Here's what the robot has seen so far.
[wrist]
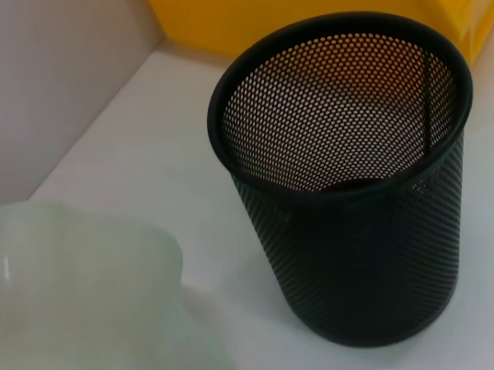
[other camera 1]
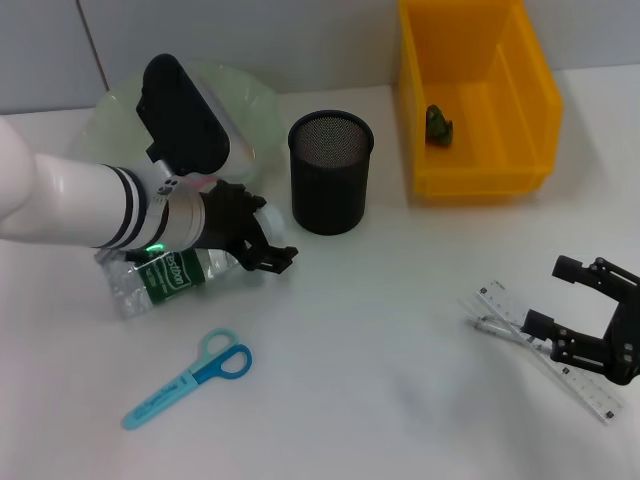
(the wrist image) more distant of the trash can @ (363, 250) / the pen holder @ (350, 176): The pen holder.
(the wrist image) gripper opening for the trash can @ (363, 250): 0.077 m.
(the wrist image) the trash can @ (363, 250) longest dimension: 0.127 m.
